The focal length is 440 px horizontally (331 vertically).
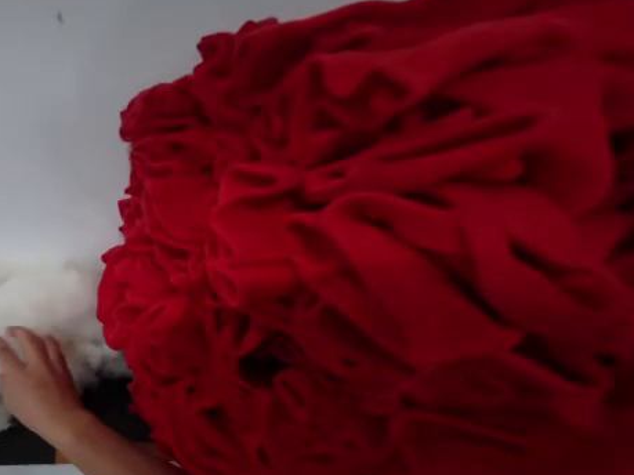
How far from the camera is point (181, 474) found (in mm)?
261

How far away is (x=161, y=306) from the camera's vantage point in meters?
0.286

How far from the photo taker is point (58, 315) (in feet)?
1.395

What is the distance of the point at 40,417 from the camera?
11.24 inches
